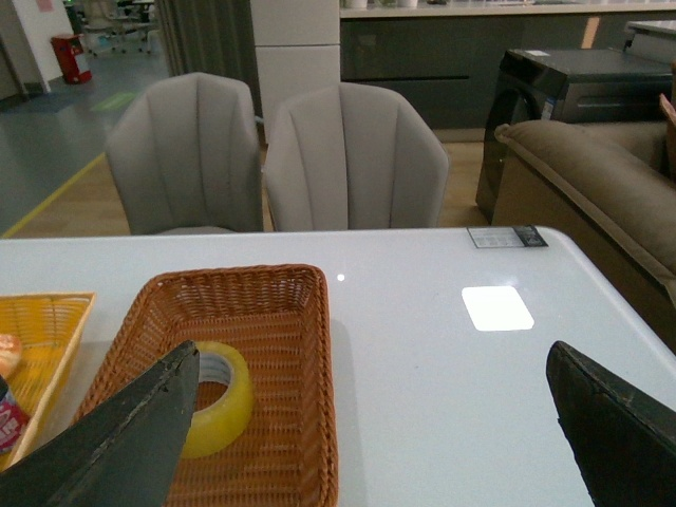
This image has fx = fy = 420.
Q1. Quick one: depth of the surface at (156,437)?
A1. Its depth is about 3.1 in.

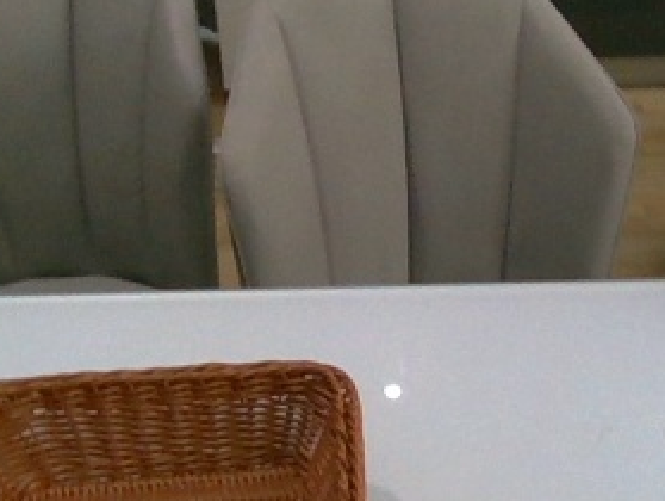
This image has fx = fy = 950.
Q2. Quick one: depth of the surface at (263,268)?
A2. Its depth is about 40.3 in.

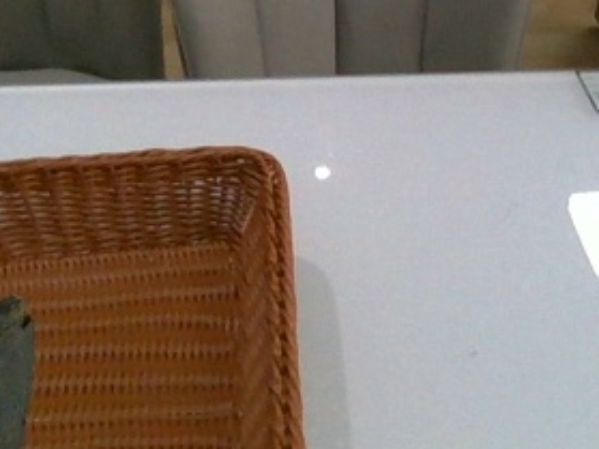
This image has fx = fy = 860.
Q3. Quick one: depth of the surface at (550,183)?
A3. Its depth is about 26.9 in.

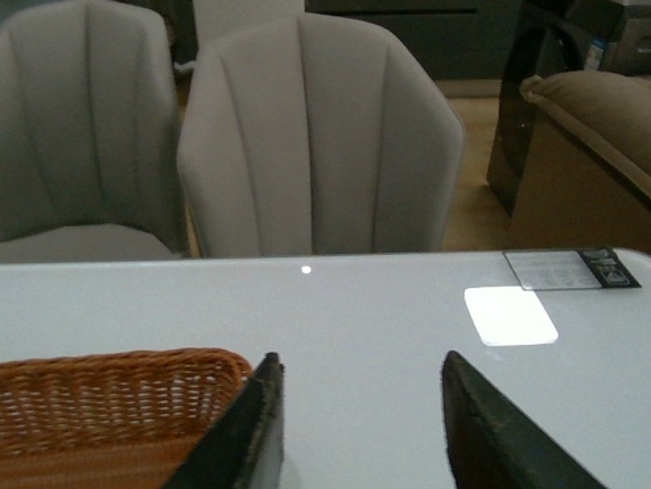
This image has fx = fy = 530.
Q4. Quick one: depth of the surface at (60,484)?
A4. Its depth is about 13.9 in.

